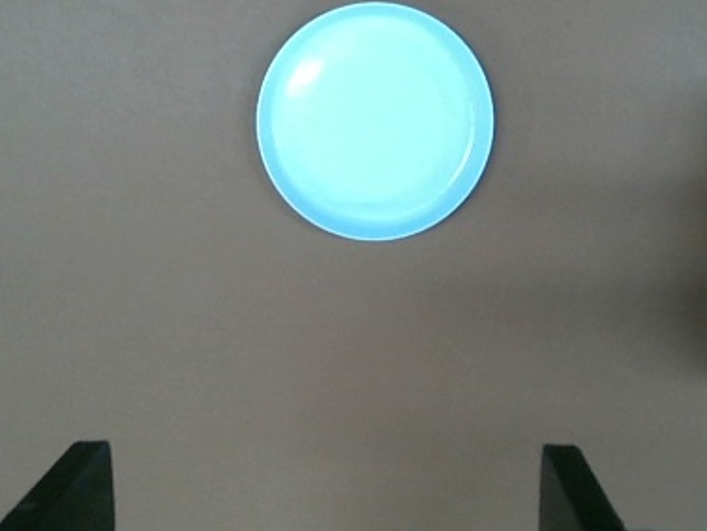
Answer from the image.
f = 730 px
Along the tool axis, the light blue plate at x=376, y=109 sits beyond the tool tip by 430 mm.
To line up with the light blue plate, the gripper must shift right.
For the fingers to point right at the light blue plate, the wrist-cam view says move up.
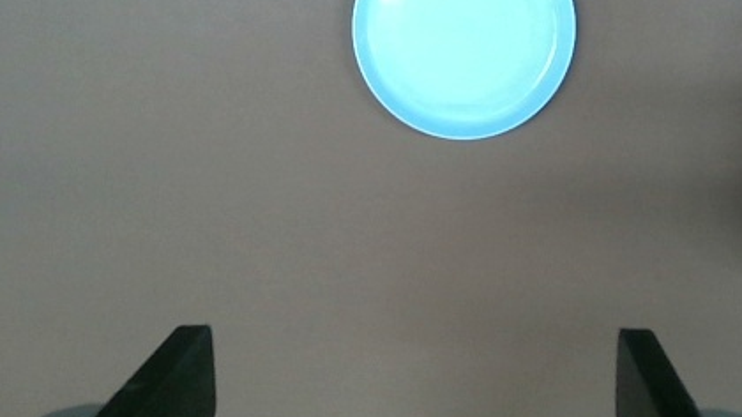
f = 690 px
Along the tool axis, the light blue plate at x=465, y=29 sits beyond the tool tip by 431 mm.
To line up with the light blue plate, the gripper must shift right.
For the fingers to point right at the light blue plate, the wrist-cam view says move up.
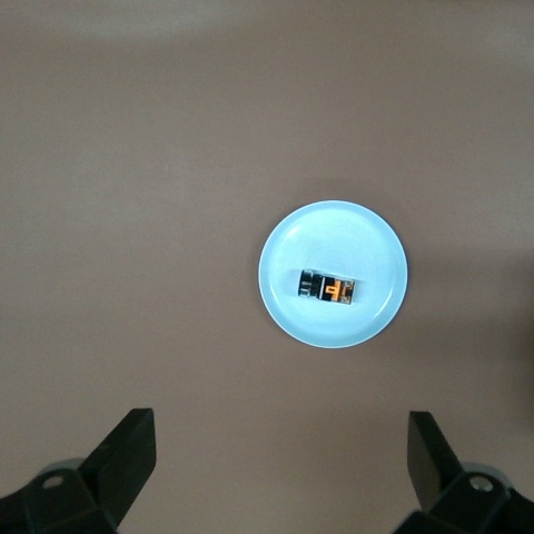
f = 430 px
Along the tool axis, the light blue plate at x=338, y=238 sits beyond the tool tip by 394 mm.
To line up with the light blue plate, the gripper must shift right.
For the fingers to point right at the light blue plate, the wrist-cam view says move up.
